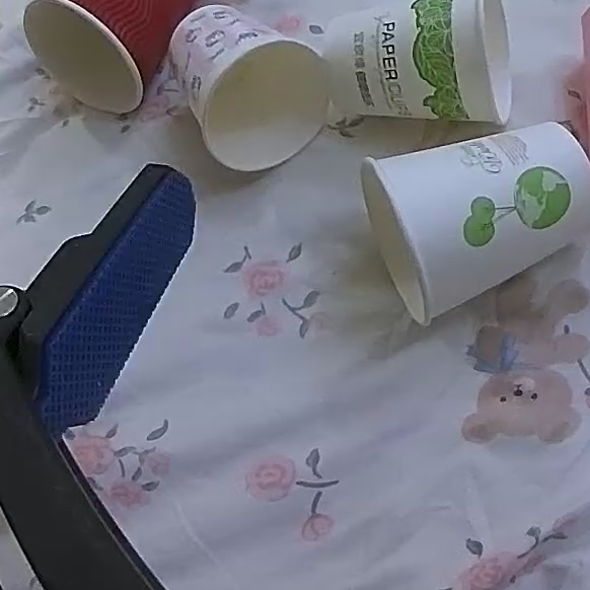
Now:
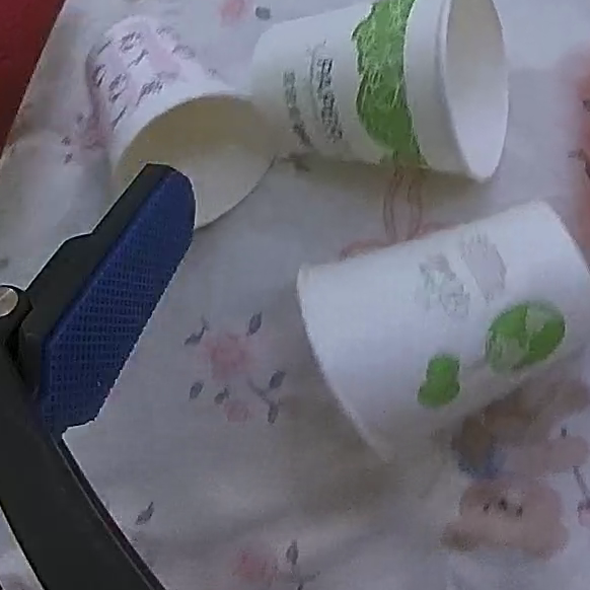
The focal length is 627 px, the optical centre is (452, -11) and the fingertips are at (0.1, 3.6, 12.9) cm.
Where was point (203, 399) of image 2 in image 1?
[238, 318]
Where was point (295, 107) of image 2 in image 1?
[361, 58]
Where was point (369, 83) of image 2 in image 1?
[424, 33]
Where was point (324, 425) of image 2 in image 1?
[352, 335]
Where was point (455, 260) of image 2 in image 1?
[489, 144]
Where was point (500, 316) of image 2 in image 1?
[524, 174]
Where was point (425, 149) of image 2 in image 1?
[462, 90]
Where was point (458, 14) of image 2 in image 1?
out of view
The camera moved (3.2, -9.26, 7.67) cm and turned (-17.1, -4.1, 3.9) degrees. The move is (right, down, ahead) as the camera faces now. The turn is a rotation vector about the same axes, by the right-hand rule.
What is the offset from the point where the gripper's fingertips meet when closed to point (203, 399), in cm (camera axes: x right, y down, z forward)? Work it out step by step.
In image 1: (238, 318)
Lens distortion: too large to triangulate
Depth: about 19.9 cm
Right of the camera: about -10.1 cm
Down from the camera: about 16.6 cm
Offset = (right, down, depth) - fingertips = (-10.1, 16.6, 19.9) - (0.1, 3.6, 12.9) = (-10.2, 13.0, 7.0) cm
Between the fingers? no
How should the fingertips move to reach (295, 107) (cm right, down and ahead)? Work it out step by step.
In image 1: (361, 58)
Lens distortion: small
With the camera's turn undone = (361, 58) rotated by (17.1, 4.1, -3.9) degrees = (404, -126)
Parallax in y = -126 - 107 = -233 px
Pixels from centre = -126 - (-11) = -115 px
Depth = (focal length * move down - pixels from centre * move ahead) / parallax = (627 * (-9.26) - (-115) * 7.67) / (-233) = (-5806.02 - (-882.05)) / (-233) = -4923.97 / (-233) = 21.1 cm
Right of the camera: about -5.5 cm
Down from the camera: about 4.1 cm
Offset = (right, down, depth) - fingertips = (-5.5, 4.1, 21.1) - (0.1, 3.6, 12.9) = (-5.6, 0.5, 8.2) cm
Between the fingers? no
